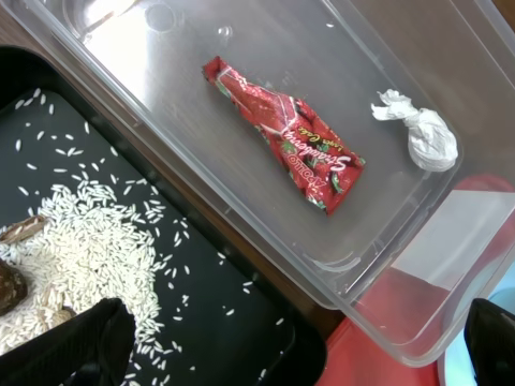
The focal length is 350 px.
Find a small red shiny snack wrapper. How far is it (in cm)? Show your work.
Pixel: (324, 166)
Endpoints: (213, 59), (348, 191)
Apparent span = √((348 - 213)² + (191 - 59)²) = 189 px
Actual span ≈ 13.5 cm
Depth = focal length × actual span / apparent span = 350 × 13.5 / 189 = 25.0 cm
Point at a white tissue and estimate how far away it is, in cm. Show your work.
Pixel: (433, 153)
Endpoints: (385, 92), (451, 166)
Apparent span = √((451 - 385)² + (166 - 92)²) = 99 px
Actual span ≈ 7.8 cm
Depth = focal length × actual span / apparent span = 350 × 7.8 / 99 = 27.6 cm
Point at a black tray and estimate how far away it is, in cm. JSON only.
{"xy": [236, 344], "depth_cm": 24.8}
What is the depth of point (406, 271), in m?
0.24
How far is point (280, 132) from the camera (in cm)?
25.1
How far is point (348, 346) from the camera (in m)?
0.27
